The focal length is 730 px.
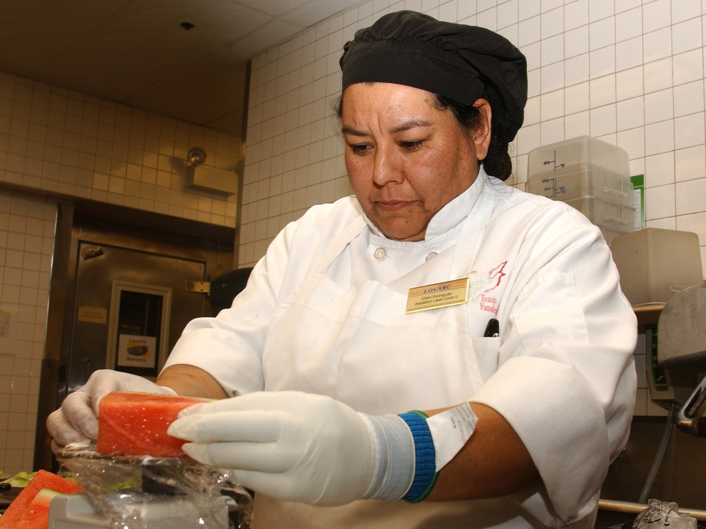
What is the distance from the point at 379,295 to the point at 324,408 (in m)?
0.65

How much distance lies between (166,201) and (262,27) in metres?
1.70

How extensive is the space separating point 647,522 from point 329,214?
1.02 metres

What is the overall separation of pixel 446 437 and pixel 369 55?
0.84 metres

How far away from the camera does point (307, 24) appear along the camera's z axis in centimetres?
413

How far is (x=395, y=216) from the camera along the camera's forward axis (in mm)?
1481

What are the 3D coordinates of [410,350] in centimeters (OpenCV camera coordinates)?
(10, 16, 133)

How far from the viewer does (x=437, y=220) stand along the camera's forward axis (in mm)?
1461

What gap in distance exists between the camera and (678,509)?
6.02ft

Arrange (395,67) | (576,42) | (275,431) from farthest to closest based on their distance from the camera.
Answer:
(576,42) > (395,67) > (275,431)

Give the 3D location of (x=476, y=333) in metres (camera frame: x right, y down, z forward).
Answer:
(0.22, 0.12, 1.29)

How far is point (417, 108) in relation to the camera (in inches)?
55.7

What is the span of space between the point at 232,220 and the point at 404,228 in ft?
14.2

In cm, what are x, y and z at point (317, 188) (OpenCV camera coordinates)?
(-19, -41, 397)

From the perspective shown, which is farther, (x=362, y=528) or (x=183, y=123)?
(x=183, y=123)

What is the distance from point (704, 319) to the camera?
2.16 metres

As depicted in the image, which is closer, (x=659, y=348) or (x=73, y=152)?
(x=659, y=348)

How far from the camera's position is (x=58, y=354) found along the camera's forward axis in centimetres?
483

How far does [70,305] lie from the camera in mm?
4969

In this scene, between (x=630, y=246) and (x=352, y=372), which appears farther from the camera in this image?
(x=630, y=246)

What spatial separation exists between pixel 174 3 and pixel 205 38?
41cm

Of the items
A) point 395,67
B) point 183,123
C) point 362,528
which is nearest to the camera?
point 362,528

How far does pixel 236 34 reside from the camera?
4222 mm
